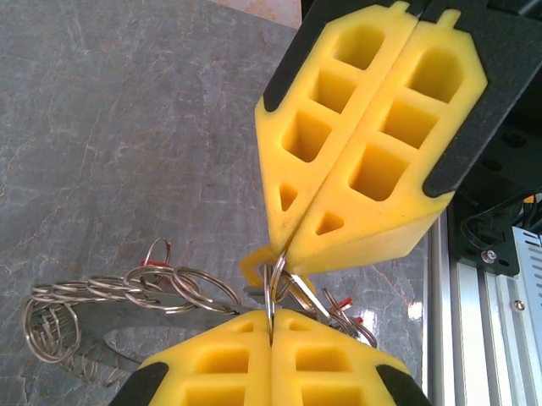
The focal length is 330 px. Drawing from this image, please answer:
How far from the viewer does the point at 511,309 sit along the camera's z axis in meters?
0.316

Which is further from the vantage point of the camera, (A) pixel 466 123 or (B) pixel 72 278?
(B) pixel 72 278

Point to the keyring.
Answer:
(277, 274)

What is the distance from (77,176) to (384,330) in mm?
317

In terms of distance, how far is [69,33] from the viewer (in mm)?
440

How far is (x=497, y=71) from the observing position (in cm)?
6.6

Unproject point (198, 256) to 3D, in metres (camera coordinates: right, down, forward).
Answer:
(-0.060, 0.047, 0.295)

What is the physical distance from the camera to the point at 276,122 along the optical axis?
0.082 meters

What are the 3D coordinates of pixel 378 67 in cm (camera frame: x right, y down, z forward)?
(2.5, -3.1, 7.5)

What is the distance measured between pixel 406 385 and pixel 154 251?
264 millimetres

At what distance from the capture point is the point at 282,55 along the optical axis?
1.629 feet

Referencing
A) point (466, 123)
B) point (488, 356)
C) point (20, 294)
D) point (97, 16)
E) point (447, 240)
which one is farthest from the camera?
point (97, 16)

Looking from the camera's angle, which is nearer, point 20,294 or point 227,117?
point 20,294

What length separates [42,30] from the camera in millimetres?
435

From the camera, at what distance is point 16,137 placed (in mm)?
333

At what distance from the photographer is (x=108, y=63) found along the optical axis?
420 millimetres

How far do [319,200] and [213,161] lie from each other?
11.60 inches

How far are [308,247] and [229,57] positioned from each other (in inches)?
17.87
